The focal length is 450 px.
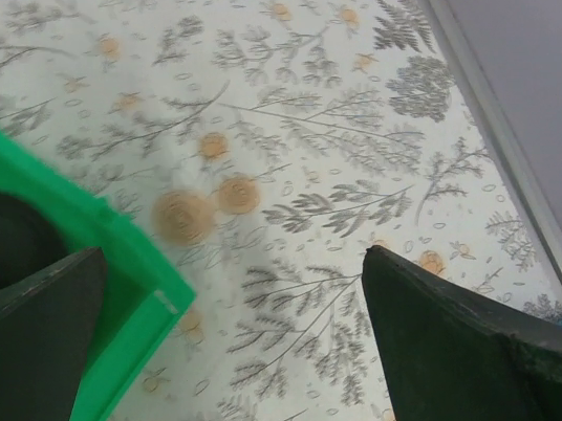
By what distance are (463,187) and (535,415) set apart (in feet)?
1.006

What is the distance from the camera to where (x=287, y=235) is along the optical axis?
1.008 feet

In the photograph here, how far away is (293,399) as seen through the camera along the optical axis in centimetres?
27.8

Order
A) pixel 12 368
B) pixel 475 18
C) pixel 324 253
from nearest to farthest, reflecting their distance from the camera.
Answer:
pixel 12 368
pixel 324 253
pixel 475 18

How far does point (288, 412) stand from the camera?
27.5cm

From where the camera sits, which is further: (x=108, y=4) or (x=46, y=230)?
(x=108, y=4)

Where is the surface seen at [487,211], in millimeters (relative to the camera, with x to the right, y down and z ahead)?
(152, 0, 354)

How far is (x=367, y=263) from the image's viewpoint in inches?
5.87

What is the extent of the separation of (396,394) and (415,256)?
214 mm

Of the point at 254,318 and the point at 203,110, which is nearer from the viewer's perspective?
the point at 254,318

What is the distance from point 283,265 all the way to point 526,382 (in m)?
0.233

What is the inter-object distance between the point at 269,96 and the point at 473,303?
0.262 m

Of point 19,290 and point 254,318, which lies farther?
point 254,318

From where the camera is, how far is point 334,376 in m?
0.288

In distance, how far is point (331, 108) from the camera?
1.135 feet

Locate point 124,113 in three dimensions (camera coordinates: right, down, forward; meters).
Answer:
(-0.108, -0.067, 0.301)

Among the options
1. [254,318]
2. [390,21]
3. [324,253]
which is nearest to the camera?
[254,318]

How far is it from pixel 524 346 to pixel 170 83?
11.53 inches

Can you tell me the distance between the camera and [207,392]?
266 millimetres

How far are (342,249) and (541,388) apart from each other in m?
0.248

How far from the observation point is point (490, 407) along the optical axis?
8.0 centimetres

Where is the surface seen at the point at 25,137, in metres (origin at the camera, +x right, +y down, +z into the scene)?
(-0.167, -0.048, 0.279)

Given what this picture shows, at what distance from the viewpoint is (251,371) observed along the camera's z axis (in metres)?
0.276
